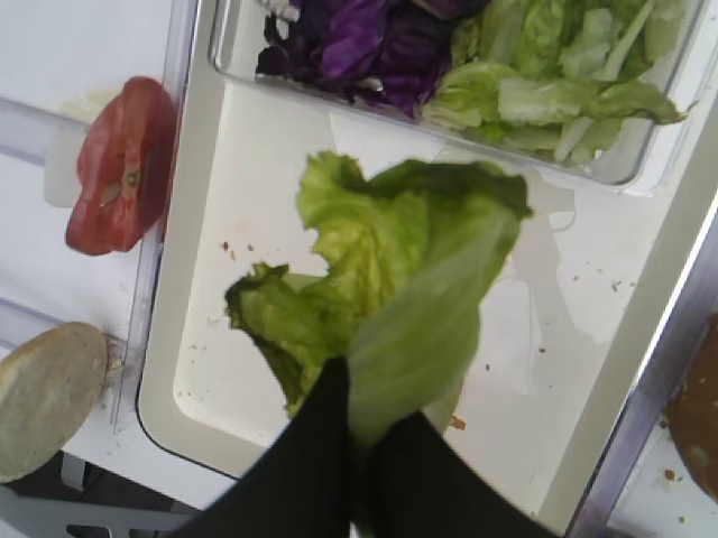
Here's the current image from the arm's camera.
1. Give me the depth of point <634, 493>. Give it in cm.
~29.7 centimeters
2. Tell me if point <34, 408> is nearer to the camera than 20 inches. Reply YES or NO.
YES
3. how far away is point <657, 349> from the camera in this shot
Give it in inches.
~10.1 inches
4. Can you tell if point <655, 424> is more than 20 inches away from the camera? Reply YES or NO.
NO
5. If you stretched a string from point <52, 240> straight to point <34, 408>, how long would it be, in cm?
~10.7 centimeters
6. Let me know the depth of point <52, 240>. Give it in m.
~0.345 meters
